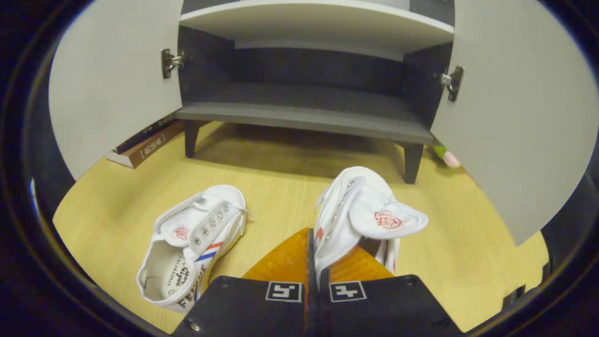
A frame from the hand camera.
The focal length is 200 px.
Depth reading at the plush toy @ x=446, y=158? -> about 0.334m
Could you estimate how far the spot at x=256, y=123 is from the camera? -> about 0.276m
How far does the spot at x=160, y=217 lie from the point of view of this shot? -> about 0.150m
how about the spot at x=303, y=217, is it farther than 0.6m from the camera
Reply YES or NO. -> NO
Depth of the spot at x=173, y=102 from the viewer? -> about 0.276m
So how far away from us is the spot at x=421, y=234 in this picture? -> about 0.235m
